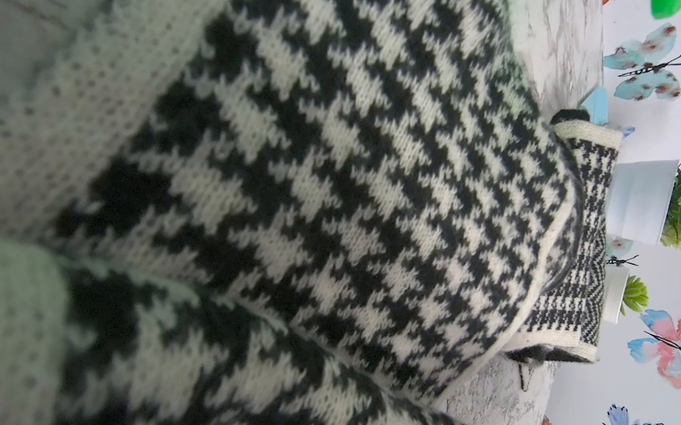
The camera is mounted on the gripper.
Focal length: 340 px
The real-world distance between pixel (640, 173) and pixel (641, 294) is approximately 188 mm.
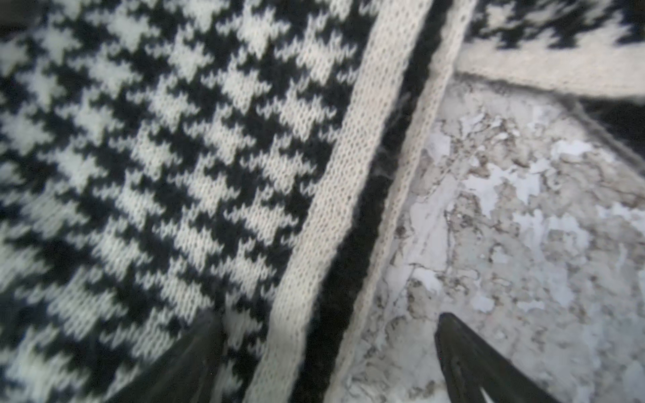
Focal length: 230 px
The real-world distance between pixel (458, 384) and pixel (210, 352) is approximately 95 mm.
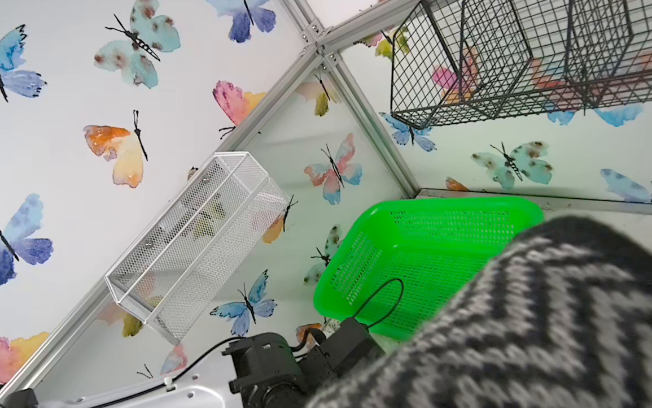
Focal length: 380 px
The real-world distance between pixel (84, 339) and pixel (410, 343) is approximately 694 mm.
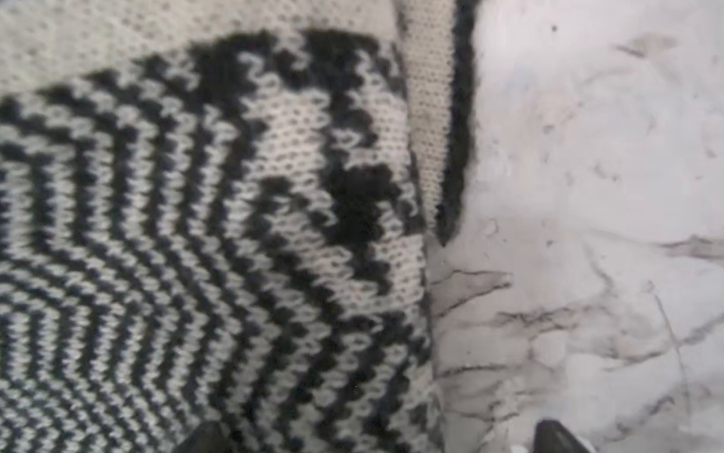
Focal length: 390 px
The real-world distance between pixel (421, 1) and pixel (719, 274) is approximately 103 mm.
